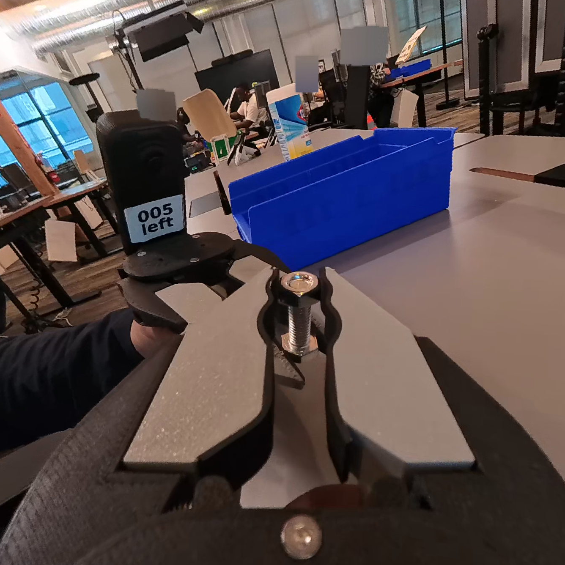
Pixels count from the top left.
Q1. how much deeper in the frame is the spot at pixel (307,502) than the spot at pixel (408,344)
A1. 9.6 cm.

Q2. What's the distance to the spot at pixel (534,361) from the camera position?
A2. 22.1 cm.

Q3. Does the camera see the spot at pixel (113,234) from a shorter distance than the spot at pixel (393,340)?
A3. No.

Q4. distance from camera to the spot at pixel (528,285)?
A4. 28.7 cm.

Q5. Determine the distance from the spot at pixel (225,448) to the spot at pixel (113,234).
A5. 534.5 cm.

